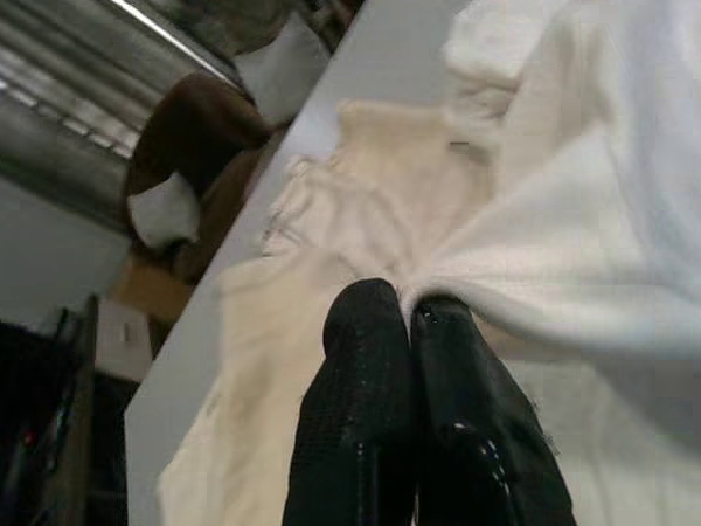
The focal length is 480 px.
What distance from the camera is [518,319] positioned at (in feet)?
0.264

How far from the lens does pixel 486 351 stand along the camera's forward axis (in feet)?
0.230

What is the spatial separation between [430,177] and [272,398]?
0.172 metres

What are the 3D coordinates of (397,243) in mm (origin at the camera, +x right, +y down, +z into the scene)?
(29, -11, 291)

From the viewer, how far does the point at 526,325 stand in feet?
0.263

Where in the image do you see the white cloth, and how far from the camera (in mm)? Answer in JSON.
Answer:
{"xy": [533, 242], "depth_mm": 92}

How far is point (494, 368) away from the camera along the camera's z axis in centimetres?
6.6

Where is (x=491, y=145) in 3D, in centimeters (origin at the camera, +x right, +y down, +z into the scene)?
(7.8, -6.5, 26.0)

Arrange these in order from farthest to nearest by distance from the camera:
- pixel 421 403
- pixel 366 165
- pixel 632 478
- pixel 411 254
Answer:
pixel 366 165, pixel 411 254, pixel 632 478, pixel 421 403

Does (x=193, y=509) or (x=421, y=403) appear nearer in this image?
(x=421, y=403)

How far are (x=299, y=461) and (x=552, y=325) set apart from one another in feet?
0.154

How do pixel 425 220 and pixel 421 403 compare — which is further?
pixel 425 220

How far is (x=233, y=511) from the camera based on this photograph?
0.250 m

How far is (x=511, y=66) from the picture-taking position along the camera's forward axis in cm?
23.4

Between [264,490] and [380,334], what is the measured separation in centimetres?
20.8

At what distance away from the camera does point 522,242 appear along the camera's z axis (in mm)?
92

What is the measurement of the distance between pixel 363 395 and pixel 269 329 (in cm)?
26.7

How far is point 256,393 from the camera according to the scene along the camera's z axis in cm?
29.2
